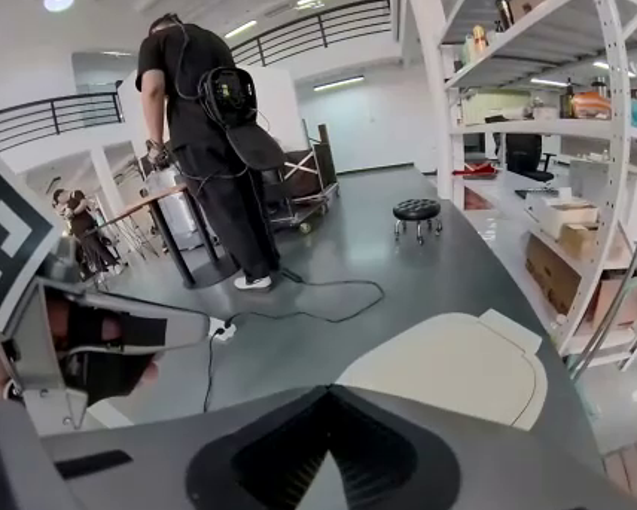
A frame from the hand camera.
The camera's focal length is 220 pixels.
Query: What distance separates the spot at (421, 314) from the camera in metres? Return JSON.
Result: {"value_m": 0.87}
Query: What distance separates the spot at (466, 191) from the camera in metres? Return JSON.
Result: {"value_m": 2.08}
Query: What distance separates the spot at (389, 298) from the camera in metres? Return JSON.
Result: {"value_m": 1.02}
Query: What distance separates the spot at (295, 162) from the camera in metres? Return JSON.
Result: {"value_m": 2.61}
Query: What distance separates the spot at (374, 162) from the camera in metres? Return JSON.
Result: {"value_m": 5.16}
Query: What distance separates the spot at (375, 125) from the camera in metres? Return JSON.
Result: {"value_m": 4.74}
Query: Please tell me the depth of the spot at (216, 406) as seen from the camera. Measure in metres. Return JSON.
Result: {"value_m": 0.66}
